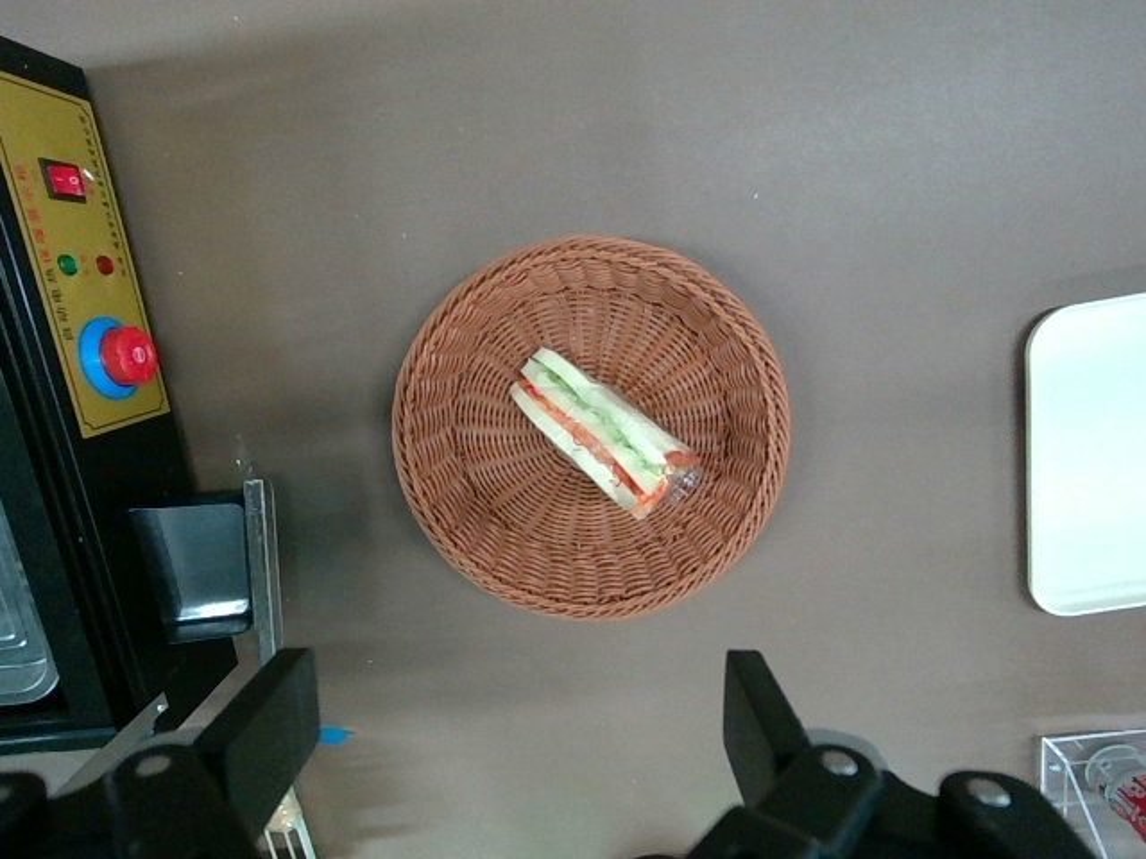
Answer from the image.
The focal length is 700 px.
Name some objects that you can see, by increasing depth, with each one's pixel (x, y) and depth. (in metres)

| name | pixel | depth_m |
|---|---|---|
| wrapped sandwich | [638, 464] | 0.459 |
| white tray | [1086, 364] | 0.537 |
| wicker basket | [489, 493] | 0.574 |
| clear plastic box | [1064, 759] | 0.634 |

